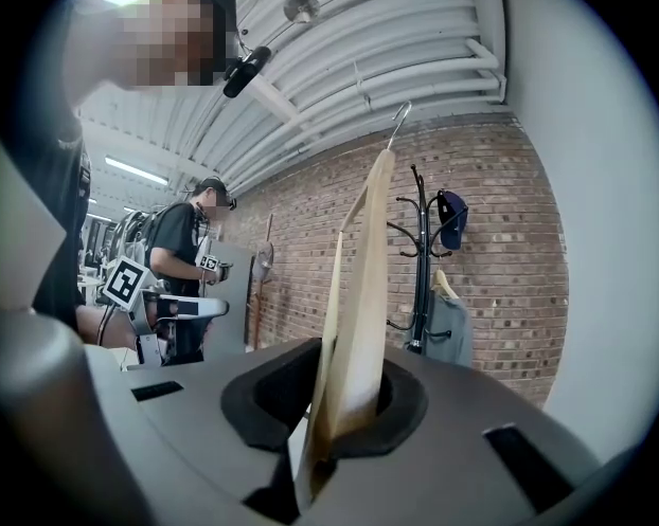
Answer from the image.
- pixel of the blue cap: x=450, y=238
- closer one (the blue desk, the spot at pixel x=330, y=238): Blue desk not found
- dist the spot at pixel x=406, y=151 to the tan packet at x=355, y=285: Tan packet not found
- black coat rack in view: Yes
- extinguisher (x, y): Not in view
